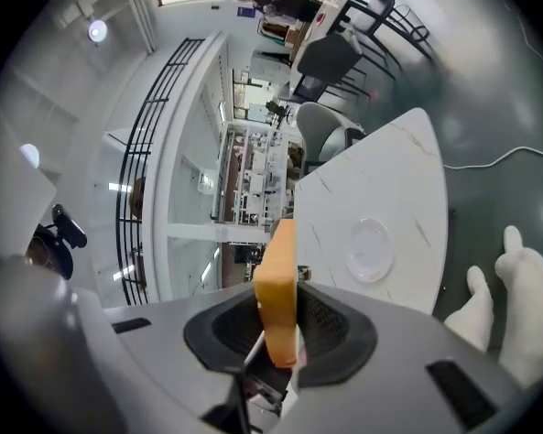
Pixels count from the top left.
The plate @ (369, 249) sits 0.9 feet from the camera.
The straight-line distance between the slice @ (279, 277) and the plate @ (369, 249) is 0.9 feet.
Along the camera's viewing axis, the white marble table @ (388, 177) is 0.7 feet out.
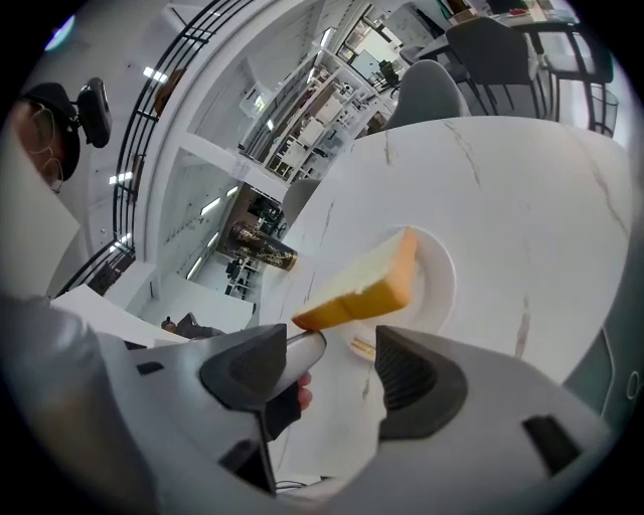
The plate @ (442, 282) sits 0.4 feet from the camera.
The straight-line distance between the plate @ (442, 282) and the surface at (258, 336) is 0.5 feet.
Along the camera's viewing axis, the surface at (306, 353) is 0.3 feet out.
